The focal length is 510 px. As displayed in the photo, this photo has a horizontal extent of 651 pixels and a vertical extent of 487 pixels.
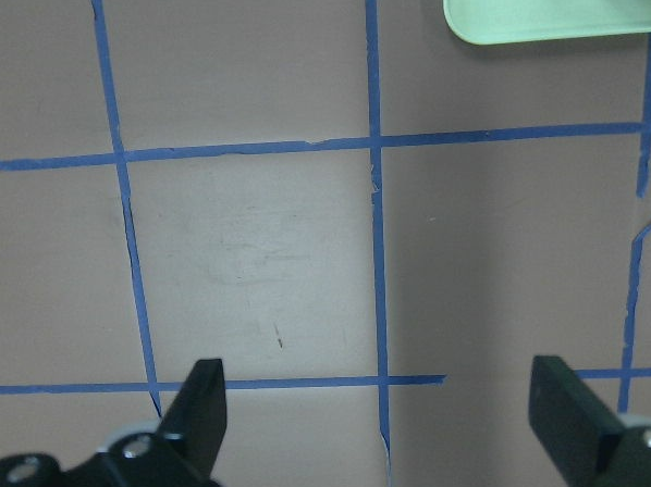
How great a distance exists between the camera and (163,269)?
49.8 cm

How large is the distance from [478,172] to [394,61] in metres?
0.123

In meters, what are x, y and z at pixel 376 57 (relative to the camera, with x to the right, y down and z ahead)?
(0.044, -0.163, 0.444)

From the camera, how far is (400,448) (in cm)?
52.3

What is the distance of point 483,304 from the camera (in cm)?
48.5

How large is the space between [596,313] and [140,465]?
1.588 feet

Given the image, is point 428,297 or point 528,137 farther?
point 428,297

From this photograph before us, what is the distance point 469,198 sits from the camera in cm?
46.4

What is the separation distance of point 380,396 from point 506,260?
0.604 feet

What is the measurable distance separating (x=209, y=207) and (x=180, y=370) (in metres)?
0.172

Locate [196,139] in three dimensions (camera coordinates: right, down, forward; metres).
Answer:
(-0.118, -0.095, 0.469)

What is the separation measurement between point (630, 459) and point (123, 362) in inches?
20.14

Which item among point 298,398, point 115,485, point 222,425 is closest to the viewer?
point 115,485

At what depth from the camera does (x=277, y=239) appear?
48.4 centimetres

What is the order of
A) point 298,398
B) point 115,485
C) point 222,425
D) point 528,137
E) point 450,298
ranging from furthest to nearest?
point 298,398
point 450,298
point 528,137
point 222,425
point 115,485

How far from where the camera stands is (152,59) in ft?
1.500

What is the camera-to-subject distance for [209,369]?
0.443 feet

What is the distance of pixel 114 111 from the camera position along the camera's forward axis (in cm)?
46.9

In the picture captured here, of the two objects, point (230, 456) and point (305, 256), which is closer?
point (305, 256)

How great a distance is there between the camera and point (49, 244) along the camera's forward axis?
501 mm

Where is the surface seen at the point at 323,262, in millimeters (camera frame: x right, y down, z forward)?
(-1, 18, 486)

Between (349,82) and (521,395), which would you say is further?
(521,395)

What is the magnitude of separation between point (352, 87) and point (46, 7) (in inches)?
10.93
